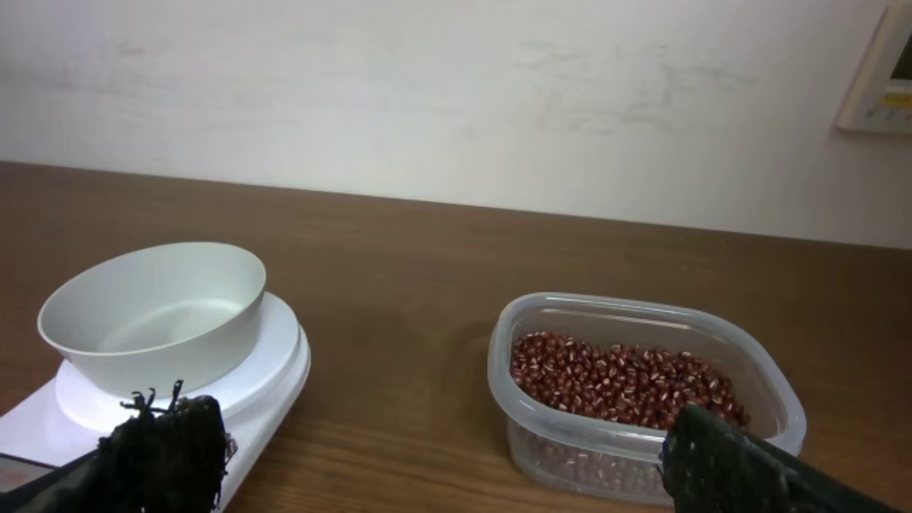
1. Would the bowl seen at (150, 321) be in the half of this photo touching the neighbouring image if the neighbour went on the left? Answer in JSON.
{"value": "yes"}
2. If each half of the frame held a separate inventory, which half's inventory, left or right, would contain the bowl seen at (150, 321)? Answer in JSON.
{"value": "left"}
